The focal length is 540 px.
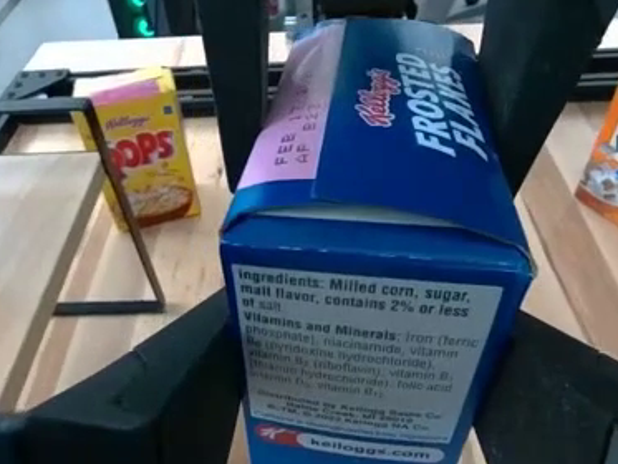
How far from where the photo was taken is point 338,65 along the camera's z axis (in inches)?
3.76

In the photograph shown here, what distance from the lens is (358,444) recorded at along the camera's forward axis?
99 mm

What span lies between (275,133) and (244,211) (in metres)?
0.018

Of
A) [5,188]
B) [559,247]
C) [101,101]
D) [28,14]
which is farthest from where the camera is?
[28,14]

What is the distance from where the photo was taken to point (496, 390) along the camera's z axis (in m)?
0.085

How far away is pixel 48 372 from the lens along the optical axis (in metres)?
0.368

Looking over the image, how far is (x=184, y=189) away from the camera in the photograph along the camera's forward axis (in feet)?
1.462

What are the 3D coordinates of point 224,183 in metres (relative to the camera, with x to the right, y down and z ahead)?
(-0.078, -0.045, 0.496)

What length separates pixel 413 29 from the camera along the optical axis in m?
0.106

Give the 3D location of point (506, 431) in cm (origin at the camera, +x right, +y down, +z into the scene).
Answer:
(3.0, 3.0, 8.2)

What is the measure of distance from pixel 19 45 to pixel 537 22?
3.009 metres

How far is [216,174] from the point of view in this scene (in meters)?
0.504

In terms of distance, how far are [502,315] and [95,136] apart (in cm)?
25.8

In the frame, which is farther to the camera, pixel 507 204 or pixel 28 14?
pixel 28 14

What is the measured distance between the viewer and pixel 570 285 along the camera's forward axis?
1.309ft

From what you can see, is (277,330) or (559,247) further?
(559,247)

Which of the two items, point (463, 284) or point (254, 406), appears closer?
point (463, 284)

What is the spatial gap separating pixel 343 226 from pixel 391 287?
0.010m

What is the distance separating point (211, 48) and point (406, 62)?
35mm

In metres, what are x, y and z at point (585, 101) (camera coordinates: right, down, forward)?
(0.292, -0.138, 0.561)

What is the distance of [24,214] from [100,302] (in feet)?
0.517

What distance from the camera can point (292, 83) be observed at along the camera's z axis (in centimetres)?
9.7

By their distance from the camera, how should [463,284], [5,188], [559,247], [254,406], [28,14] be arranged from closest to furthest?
[463,284] < [254,406] < [5,188] < [559,247] < [28,14]
